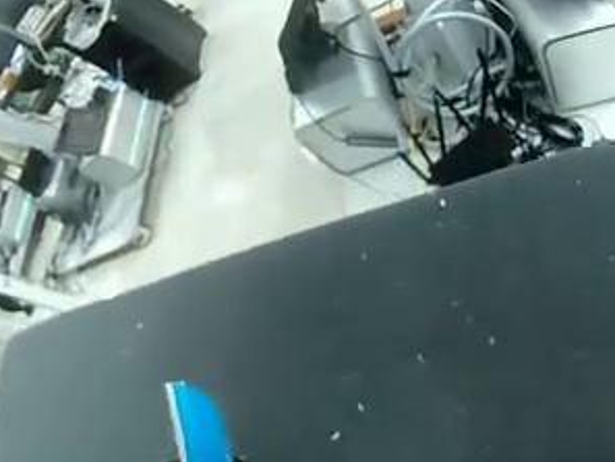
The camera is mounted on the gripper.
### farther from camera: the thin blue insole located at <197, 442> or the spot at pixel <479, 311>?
The spot at pixel <479, 311>

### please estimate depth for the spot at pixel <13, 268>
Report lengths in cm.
268.1 cm

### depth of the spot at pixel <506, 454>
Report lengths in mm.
141 mm

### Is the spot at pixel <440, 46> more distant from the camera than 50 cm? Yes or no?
Yes

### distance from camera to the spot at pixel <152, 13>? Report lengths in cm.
192.3 cm

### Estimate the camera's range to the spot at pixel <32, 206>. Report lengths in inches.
108.8 in

